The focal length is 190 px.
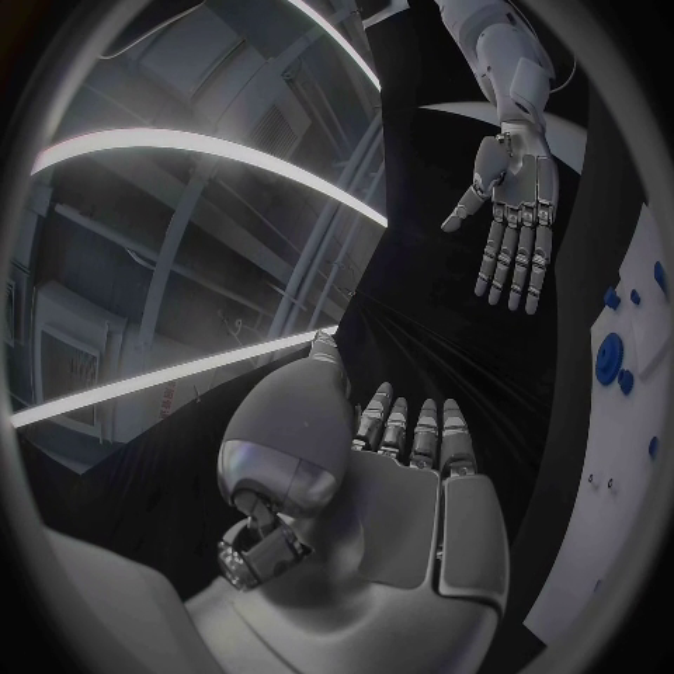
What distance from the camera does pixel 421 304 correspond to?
125.7cm

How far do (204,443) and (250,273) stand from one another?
194.7cm

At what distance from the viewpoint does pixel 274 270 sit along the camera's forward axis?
2.292m

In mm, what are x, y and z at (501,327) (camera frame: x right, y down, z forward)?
(989, -50, 924)

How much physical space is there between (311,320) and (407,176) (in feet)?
7.174

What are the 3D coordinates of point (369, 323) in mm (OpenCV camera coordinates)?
(219, -84, 1384)

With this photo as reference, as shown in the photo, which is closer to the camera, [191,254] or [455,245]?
[455,245]

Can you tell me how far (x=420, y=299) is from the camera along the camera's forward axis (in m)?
1.271

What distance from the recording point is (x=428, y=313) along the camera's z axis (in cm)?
120.5

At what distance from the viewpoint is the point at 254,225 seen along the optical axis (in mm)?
2040

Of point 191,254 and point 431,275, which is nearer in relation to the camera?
point 431,275

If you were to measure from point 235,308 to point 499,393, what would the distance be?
2686 millimetres

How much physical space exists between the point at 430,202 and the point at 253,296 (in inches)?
85.10

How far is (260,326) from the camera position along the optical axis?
8.203ft

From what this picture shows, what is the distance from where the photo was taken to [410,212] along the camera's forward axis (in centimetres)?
142.2

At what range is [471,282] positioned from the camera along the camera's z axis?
43.43 inches

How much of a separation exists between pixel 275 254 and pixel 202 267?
2.976 feet

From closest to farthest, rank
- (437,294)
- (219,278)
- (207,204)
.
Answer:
(437,294)
(207,204)
(219,278)

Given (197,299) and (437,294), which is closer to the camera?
(437,294)

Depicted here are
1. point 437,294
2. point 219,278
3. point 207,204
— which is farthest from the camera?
point 219,278

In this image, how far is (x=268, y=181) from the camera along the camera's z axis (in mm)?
1955

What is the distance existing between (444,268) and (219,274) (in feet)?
7.674

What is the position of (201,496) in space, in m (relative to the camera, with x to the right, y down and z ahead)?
(-0.487, 0.446, 0.480)
